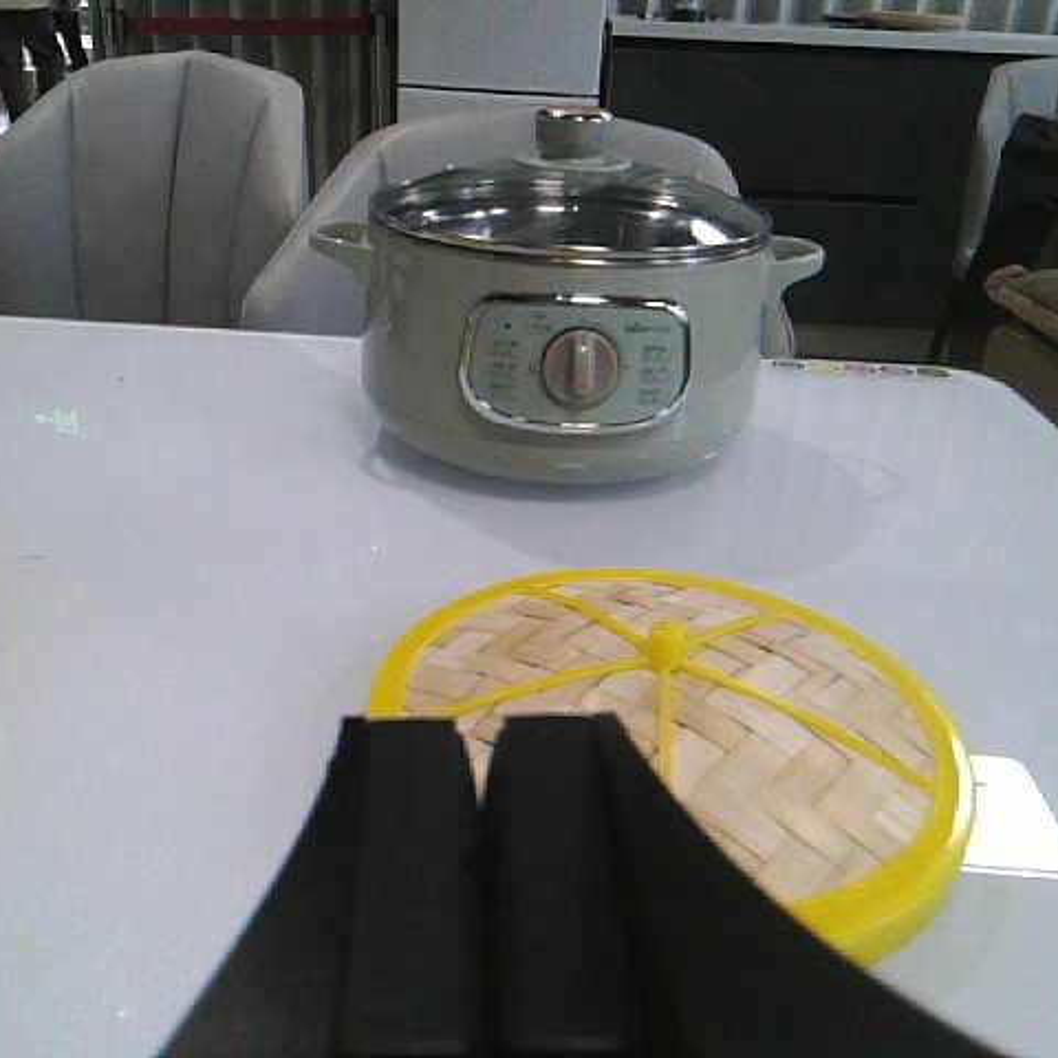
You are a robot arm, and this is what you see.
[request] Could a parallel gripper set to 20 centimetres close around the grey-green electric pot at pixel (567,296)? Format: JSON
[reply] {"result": false}
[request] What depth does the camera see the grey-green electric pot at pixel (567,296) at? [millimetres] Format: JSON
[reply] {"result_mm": 552}
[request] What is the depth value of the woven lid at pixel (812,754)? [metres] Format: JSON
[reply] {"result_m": 0.368}
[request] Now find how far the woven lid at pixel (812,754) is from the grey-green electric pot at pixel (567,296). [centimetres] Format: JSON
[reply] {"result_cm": 27.2}
